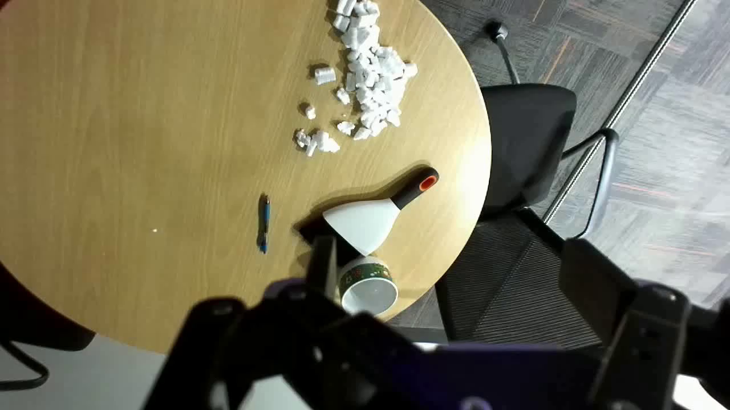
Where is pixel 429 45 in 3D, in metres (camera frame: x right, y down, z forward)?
(0.104, -0.275, 0.710)

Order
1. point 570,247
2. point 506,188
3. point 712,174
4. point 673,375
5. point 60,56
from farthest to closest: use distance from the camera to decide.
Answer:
point 712,174 → point 506,188 → point 60,56 → point 570,247 → point 673,375

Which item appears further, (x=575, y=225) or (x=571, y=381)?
(x=575, y=225)

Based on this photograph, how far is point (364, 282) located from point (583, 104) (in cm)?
162.8

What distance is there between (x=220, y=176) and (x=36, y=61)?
0.30 metres

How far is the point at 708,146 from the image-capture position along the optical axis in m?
2.28

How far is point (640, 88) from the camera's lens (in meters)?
1.97

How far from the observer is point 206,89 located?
2.196 feet

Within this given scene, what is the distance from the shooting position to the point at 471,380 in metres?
0.08

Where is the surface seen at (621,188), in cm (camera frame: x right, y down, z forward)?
(141.3, -10.4, 234.0)

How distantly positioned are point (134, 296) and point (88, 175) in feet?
0.99

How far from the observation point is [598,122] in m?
2.06

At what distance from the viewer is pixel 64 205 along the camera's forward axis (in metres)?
0.73

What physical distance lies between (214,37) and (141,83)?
13.6 centimetres

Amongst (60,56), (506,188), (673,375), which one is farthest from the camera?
(506,188)

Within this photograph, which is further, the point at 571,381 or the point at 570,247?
the point at 570,247

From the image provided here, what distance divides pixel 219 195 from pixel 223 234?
95mm

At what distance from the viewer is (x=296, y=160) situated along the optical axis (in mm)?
778

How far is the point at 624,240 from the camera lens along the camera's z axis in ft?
8.54

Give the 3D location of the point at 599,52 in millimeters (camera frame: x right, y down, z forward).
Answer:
(1013, -676, 1834)

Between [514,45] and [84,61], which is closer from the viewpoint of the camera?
[84,61]

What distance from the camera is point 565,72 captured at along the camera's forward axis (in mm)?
1858

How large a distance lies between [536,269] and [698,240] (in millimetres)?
2279
